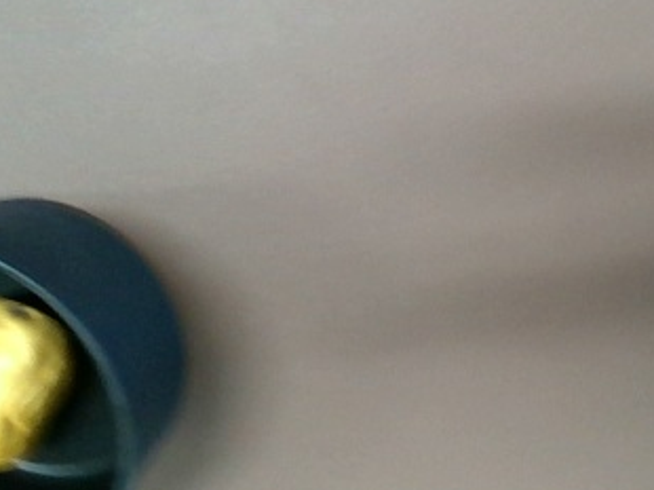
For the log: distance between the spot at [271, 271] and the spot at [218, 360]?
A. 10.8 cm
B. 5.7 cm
B
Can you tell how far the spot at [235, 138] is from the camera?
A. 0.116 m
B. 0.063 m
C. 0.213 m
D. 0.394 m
D
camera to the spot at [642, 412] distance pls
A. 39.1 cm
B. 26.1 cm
A
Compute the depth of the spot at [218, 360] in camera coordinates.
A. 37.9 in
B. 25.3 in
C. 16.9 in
C
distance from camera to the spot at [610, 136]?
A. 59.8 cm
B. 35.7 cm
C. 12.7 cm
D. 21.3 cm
B
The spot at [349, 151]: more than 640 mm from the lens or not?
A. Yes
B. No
B
